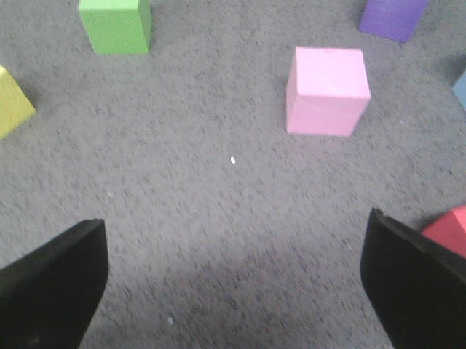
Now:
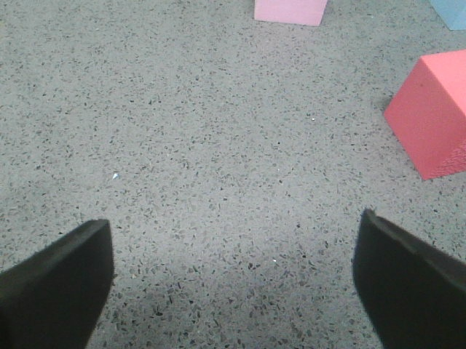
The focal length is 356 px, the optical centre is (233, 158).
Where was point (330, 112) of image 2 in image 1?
hidden
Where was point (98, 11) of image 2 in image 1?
[143, 135]
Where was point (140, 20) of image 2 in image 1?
[181, 142]
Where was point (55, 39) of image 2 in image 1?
[108, 171]
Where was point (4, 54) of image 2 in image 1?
[63, 192]
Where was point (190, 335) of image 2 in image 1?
out of view
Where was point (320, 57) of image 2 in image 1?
[352, 173]
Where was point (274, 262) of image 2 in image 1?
out of view
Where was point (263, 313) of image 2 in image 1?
out of view
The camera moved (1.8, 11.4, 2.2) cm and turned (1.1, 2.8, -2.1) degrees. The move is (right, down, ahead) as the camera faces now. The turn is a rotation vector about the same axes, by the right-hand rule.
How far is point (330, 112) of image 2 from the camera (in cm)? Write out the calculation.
In image 1: hidden, so can't triangulate
Depth ~ 28.1 cm
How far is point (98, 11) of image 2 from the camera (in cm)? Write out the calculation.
In image 1: (143, 135)
Lens distortion: small
With the camera's turn undone = (143, 135) rotated by (-1.1, -2.8, 2.1) degrees = (125, 138)
Disparity in y = 138 - 11 = 127 px
Pixels from centre = 138 - 158 = -20 px
Depth = (focal length * move down - pixels from centre * move ahead) / disparity = (356 * 11.4 - (-20) * 2.2) / 127 = (4058.4 - (-44)) / 127 = 4102.4 / 127 = 32.3 cm
